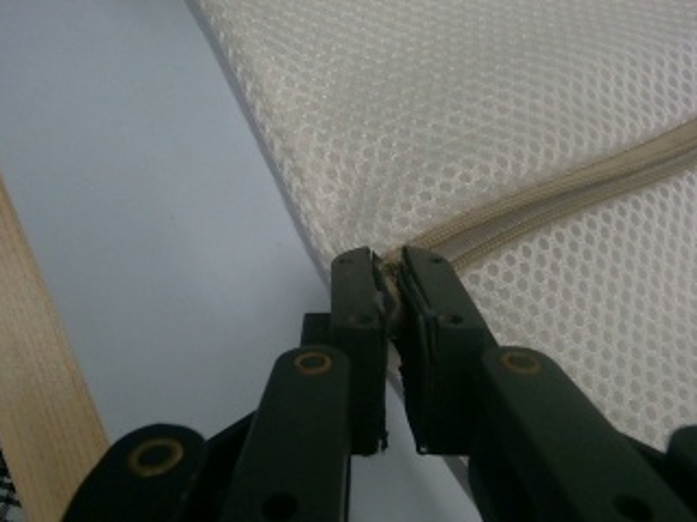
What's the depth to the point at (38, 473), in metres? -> 0.117m.
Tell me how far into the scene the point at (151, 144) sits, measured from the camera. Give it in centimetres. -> 13.3cm.
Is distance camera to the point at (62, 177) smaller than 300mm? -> Yes.
